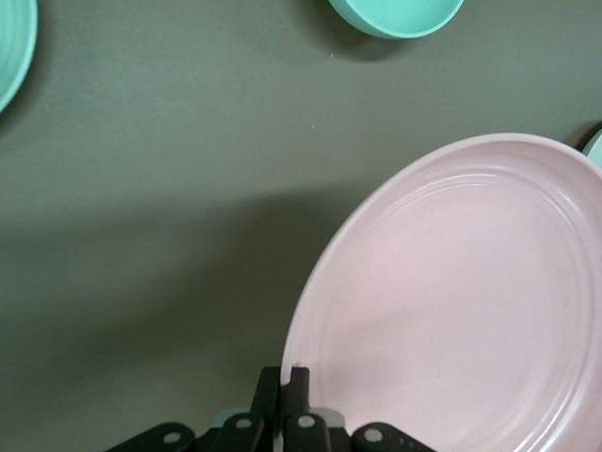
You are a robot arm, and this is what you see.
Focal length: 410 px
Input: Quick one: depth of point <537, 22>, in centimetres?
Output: 42 cm
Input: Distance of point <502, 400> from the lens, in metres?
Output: 0.21 m
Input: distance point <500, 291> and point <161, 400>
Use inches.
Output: 11 in
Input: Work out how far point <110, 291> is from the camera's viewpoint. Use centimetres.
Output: 31 cm
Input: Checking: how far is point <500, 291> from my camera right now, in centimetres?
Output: 20 cm
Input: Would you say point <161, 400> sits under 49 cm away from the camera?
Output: yep
